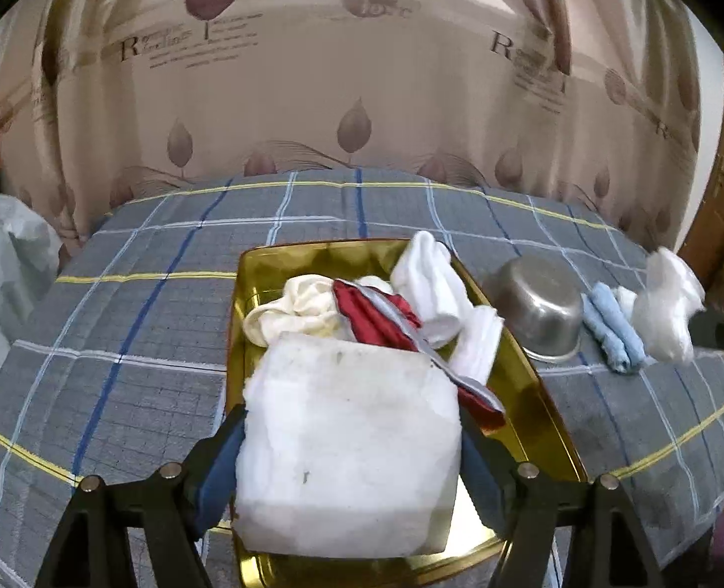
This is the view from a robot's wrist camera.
**Question:** what depth is point (366, 283) at
**Answer:** Roughly 0.231 m.

**Question:** Say which is nearer to the lens: the white foam block near (349, 443) or the gold tray near (529, 388).
**Answer:** That's the white foam block.

**Question:** Estimate how far the gold tray near (529, 388) lies from the white cloth near (434, 288) in the physical scene.
**Answer:** Around 0.092 m, point to point.

**Question:** 0.5 m — is the white cloth near (434, 288) closer than that to the camera?
**Answer:** Yes.

**Question:** Checking: how far is point (102, 455) from my camera right now?
**Answer:** About 0.126 m from the camera.

**Question:** In this picture, how far from the camera is the cream cloth near (299, 303)?
**Answer:** The camera is 0.209 m from the cream cloth near (299, 303).

